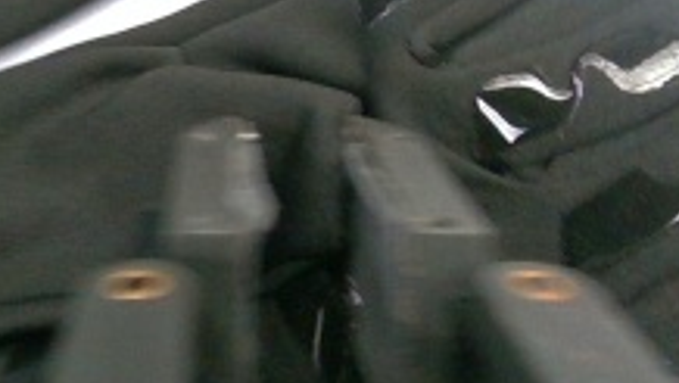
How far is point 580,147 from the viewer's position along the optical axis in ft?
0.346

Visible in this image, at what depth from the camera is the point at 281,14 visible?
0.107m

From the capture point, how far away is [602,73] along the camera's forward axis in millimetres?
108

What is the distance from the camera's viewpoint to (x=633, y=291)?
10.2 cm

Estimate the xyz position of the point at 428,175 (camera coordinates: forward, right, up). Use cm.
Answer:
(8.4, 1.0, 0.2)

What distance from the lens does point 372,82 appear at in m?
0.107

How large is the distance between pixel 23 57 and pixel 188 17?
1.69 inches

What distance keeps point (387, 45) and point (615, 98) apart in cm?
3.4

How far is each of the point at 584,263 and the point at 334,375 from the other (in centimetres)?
3.9

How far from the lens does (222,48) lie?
0.336ft

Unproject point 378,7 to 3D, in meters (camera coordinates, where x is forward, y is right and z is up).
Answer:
(0.111, 0.006, 0.030)

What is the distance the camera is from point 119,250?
9.6 centimetres

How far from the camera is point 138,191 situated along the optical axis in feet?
0.322

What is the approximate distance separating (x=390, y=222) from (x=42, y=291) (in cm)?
5.1

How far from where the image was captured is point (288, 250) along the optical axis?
9.6 cm

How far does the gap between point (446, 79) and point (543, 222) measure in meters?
0.025

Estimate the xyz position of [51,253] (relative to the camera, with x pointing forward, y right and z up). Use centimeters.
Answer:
(9.3, -4.1, -0.9)
